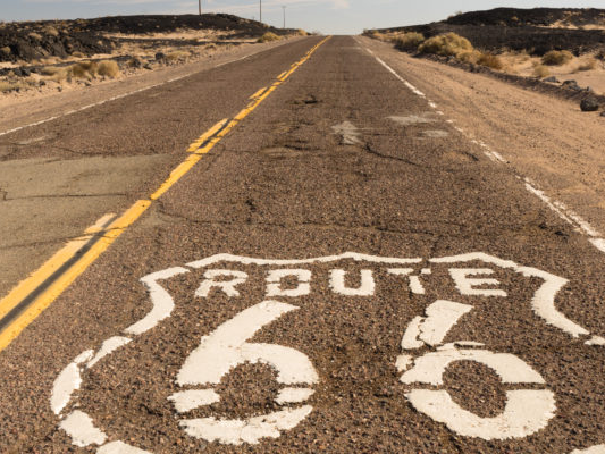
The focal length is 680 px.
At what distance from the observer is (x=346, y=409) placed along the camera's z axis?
297 cm

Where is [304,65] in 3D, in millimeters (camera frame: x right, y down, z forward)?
(117, -6886, 28908)

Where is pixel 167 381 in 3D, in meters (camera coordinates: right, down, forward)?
(-0.64, 0.73, 3.25)

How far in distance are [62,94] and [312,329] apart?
1791 cm

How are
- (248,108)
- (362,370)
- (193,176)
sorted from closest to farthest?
1. (362,370)
2. (193,176)
3. (248,108)

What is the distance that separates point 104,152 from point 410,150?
4156 mm

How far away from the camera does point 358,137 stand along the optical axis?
9869 millimetres

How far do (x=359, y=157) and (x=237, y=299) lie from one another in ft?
15.3

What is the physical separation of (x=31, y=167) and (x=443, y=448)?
24.1 feet

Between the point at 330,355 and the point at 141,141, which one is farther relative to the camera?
the point at 141,141

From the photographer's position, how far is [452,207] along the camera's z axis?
617cm

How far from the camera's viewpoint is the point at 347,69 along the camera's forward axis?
2526 centimetres

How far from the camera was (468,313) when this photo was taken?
153 inches

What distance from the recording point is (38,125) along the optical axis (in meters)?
12.5

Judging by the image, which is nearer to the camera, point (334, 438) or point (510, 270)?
point (334, 438)

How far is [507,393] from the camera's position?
305cm

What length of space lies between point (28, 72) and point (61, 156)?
73.9 ft

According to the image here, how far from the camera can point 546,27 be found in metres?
76.7

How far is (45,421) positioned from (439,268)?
2.71 m

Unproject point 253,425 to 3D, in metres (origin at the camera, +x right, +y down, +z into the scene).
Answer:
(-0.20, 0.84, 2.89)

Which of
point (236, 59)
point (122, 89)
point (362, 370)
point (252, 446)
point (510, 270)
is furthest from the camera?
point (236, 59)

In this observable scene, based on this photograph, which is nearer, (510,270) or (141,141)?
(510,270)

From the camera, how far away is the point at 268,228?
222 inches
